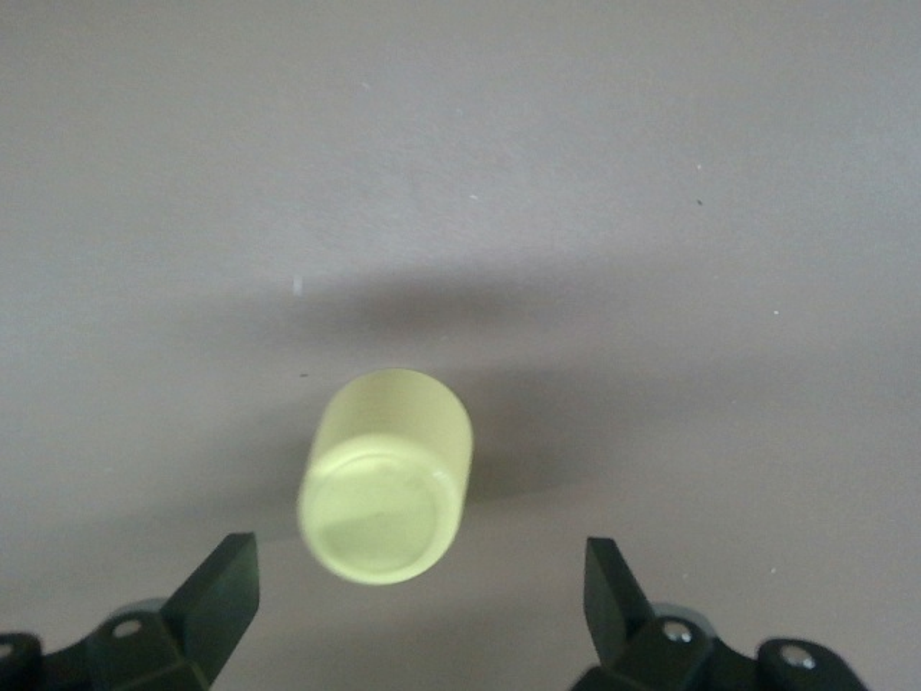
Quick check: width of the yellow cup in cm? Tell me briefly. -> Looks like 5.7 cm.
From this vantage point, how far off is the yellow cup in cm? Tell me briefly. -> The camera is 19.0 cm from the yellow cup.
